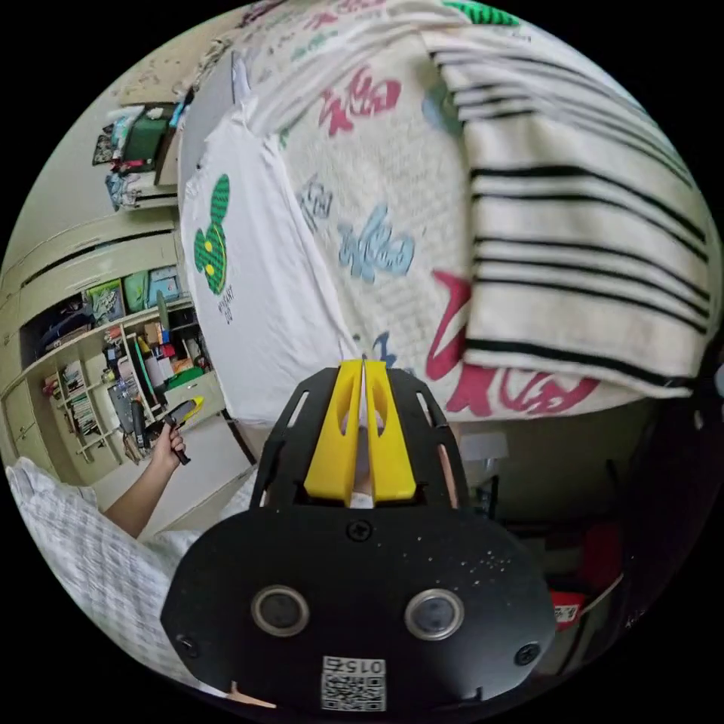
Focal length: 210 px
1. Looking at this photo, what's the depth of pixel (250, 255)?
[a] 17.1 inches
[b] 11.4 inches
b
2. Does pixel (200, 469) sit beyond the 43 inches mark from the camera?
[a] Yes
[b] No
a
3. How much distance lies between pixel (434, 204) and pixel (250, 255), point to point?
[a] 31.8 inches
[b] 19.0 inches
[c] 11.3 inches
[d] 6.8 inches
c
4. Along the optical axis, what's the offset from pixel (250, 310) to pixel (237, 431)?
[a] 50.2 inches
[b] 79.5 inches
b
